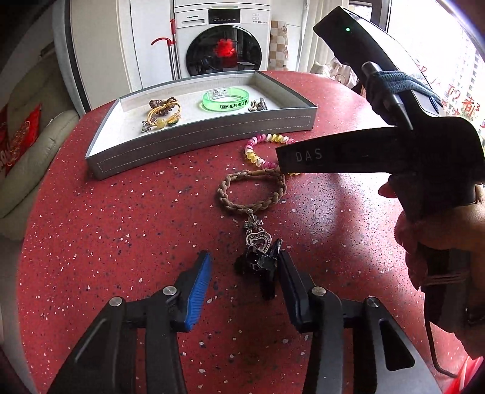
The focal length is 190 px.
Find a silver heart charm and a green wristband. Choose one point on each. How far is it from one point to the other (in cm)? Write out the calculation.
Silver heart charm: at (260, 240), depth ≈ 13.4 cm
Green wristband: at (239, 101), depth ≈ 24.5 cm
Difference across the image ≈ 18.0 cm
Depth difference = 24.5 - 13.4 = 11.1 cm
Total distance = sqrt(difference across the image^2 + depth difference^2) = sqrt(18.0^2 + 11.1^2) = 21.1 cm
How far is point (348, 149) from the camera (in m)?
0.08
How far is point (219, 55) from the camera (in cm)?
89.4
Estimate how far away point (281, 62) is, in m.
1.06
